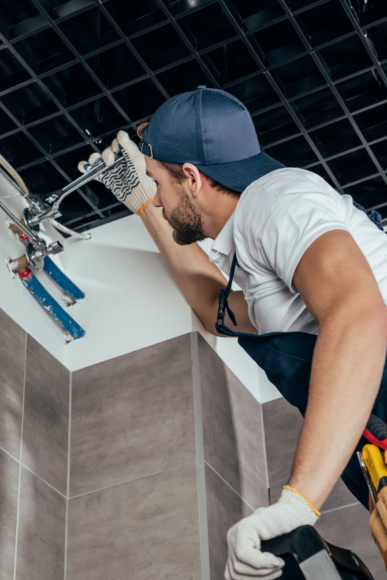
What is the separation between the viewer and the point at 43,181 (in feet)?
8.66

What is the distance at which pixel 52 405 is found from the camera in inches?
90.8

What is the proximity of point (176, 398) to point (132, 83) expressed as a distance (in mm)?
900

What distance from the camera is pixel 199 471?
209 cm

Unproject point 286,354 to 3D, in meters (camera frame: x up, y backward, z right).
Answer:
(-0.11, -1.41, 0.17)

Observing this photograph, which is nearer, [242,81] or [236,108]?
[236,108]

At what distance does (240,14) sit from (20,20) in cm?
59

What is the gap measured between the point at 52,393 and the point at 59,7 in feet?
3.47

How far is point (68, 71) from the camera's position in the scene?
7.76ft

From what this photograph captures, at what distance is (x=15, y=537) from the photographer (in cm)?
194

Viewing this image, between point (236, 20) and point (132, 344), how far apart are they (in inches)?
38.1

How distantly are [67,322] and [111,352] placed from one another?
0.16 m

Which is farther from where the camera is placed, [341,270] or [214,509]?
[214,509]

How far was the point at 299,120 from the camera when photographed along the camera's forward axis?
8.09 feet

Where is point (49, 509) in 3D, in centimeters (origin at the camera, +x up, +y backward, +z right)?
(-58, -212, -39)

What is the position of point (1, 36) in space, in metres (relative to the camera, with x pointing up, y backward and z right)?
(0.67, -2.18, -0.51)

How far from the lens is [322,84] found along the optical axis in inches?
93.2

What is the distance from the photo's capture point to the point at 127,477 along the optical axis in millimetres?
2186

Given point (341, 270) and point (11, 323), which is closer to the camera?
point (341, 270)

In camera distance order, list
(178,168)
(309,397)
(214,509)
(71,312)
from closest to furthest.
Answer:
1. (309,397)
2. (178,168)
3. (214,509)
4. (71,312)

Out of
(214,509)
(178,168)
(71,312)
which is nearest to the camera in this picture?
(178,168)

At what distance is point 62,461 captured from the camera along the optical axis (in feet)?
7.46

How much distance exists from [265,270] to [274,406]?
1324mm
